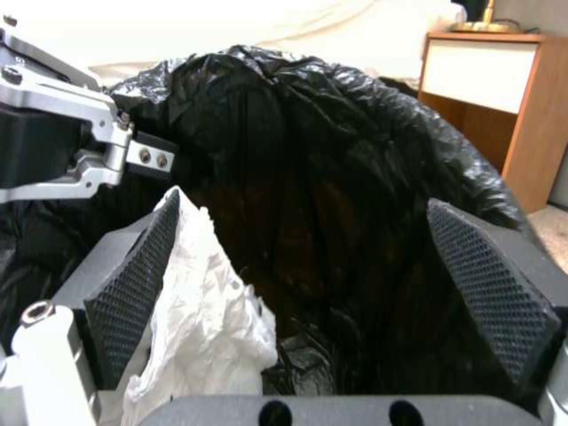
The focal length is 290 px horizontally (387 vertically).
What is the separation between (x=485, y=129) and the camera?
1110 millimetres

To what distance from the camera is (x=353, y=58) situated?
0.87 meters

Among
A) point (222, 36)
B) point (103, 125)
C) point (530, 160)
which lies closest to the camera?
point (103, 125)

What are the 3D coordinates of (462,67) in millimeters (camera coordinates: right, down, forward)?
(572, -350, 913)

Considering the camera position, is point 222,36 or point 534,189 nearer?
point 222,36

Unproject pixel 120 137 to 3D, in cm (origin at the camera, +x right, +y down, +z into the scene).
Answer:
(-8.9, -3.1, 15.5)

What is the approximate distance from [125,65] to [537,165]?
1.16 m

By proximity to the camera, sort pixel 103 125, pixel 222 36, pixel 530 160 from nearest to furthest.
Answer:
pixel 103 125, pixel 222 36, pixel 530 160

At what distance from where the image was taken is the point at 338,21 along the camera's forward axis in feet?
2.63

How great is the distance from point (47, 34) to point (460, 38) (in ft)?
3.54

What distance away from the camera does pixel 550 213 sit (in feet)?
3.01

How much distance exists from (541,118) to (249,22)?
0.84 metres

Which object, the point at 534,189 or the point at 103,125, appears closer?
the point at 103,125

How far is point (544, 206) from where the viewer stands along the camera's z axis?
963 millimetres

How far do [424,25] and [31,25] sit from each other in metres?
1.05

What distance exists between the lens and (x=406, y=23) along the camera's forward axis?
0.94 metres

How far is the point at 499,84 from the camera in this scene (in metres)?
0.83

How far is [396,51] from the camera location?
94.3 cm

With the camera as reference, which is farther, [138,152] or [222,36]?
[222,36]

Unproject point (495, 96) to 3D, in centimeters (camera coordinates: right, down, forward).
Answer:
(62.4, -25.9, 83.9)

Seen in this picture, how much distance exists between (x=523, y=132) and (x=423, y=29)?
395 millimetres

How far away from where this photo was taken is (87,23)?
1.804 feet

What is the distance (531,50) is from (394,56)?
1.156 ft
